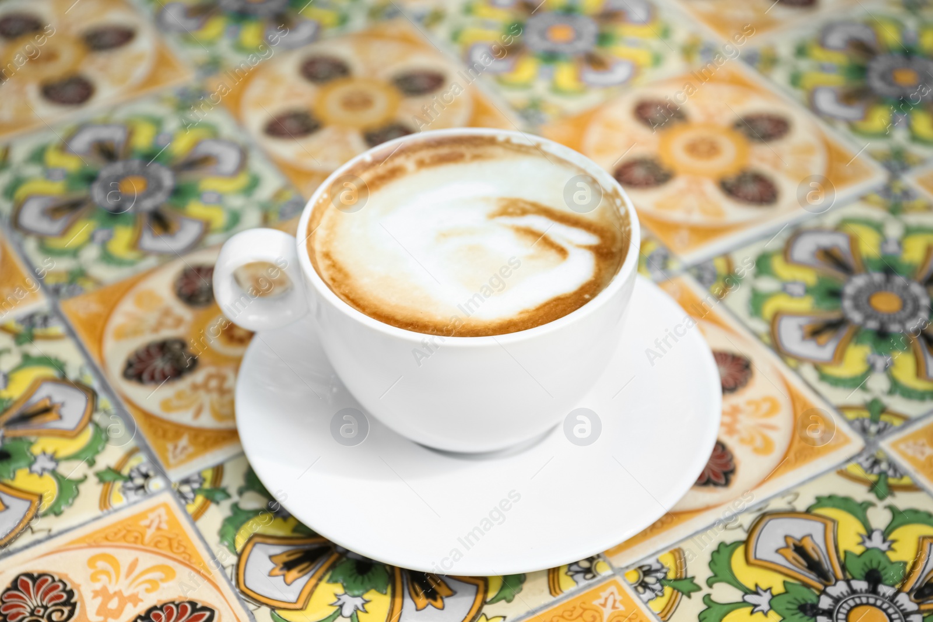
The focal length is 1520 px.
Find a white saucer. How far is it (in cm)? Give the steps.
Location: (479, 489)
Opposite edges: (255, 467), (714, 441)
Size in pixels = √((714 − 255)² + (467 − 441)²) = 460 px
Real size ≈ 14.1 cm
Distance = focal length × real size / size in pixels = 1520 × 14.1 / 460 = 46.6 cm
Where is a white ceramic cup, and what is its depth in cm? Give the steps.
Location: (452, 368)
Opposite edges: (214, 289), (602, 368)
Size in pixels = √((602 − 214)² + (368 − 289)²) = 396 px
Real size ≈ 11.5 cm
Distance = focal length × real size / size in pixels = 1520 × 11.5 / 396 = 44.1 cm
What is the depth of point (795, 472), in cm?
49.1
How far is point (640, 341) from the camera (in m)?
0.502
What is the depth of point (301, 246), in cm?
45.1
